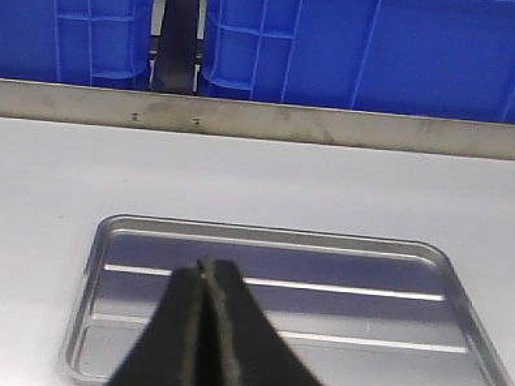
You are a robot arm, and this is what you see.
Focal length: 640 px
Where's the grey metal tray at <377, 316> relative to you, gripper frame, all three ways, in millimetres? right by 106 mm, down by 166 mm and forward by 229 mm
